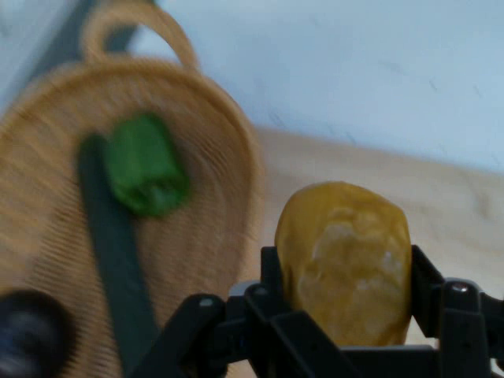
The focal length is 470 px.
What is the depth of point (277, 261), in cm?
16.3
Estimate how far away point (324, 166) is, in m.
0.470
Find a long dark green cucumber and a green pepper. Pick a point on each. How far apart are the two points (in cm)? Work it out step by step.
Long dark green cucumber: at (113, 253), depth: about 40.5 cm
Green pepper: at (146, 167), depth: about 40.5 cm
Gap across the image: about 7.8 cm
Depth gap = 40.5 - 40.5 = 0.0 cm
Straight-line distance = sqrt(gap across the image^2 + depth gap^2) = sqrt(7.8^2 + 0.0^2) = 7.8 cm
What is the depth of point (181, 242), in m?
0.451
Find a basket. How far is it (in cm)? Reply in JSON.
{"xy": [47, 198], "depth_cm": 47.7}
